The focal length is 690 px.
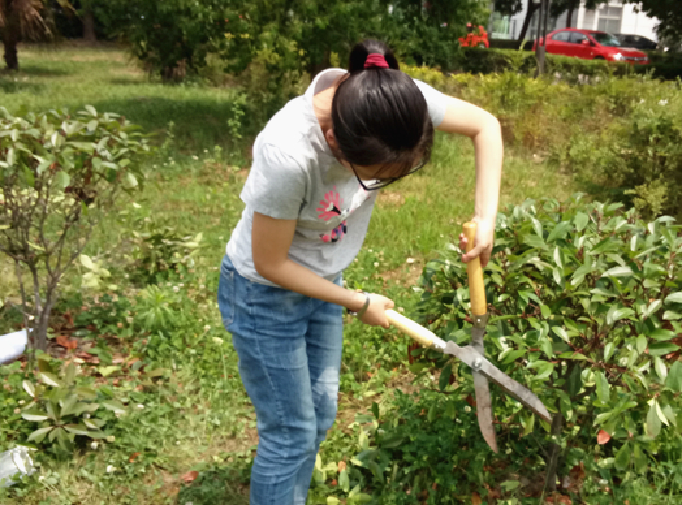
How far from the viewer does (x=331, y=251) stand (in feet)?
6.06

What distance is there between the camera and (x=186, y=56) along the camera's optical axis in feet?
36.4

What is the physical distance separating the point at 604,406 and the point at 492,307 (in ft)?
1.41

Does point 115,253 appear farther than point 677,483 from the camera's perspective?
Yes

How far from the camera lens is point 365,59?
166 centimetres

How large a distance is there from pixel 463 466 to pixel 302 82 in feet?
27.1

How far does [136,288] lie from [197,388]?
3.85 feet

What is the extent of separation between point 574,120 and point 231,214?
406 cm

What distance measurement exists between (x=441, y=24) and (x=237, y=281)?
23.7 feet

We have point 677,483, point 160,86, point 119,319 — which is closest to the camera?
point 677,483

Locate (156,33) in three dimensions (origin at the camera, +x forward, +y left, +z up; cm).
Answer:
(1030, 263, 317)

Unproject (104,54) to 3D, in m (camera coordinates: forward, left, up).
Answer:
(21.69, 7.07, 5.99)

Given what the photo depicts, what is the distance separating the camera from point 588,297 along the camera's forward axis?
1.90 metres

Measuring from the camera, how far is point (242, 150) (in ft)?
24.6

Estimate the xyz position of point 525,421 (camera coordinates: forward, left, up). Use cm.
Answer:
(198, -54, -49)

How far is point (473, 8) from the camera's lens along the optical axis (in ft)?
26.8

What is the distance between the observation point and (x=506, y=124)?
7.75 metres

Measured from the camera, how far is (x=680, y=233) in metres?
4.78

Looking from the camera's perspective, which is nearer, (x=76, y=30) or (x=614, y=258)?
(x=614, y=258)

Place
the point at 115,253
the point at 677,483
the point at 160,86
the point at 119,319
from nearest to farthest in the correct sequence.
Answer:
1. the point at 677,483
2. the point at 119,319
3. the point at 115,253
4. the point at 160,86

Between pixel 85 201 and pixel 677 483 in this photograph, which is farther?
pixel 85 201

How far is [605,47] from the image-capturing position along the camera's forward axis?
18.6 metres

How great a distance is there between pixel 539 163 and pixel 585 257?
5210 mm
